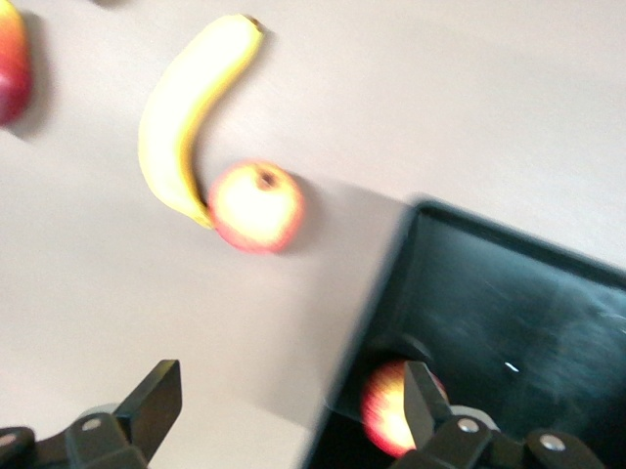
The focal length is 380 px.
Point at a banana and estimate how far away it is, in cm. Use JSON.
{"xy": [225, 48], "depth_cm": 32.1}
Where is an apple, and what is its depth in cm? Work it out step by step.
Location: (255, 199)
Endpoints: (224, 239), (289, 175)
Span in the image = sqrt((289 - 224)^2 + (239 - 175)^2) = 91 px
Physical span ≈ 7.5 cm
Depth = focal length * physical span / span in the image = 380 * 7.5 / 91 = 31.3 cm
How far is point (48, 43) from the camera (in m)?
0.378
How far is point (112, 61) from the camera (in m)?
0.371
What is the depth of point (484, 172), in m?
0.335
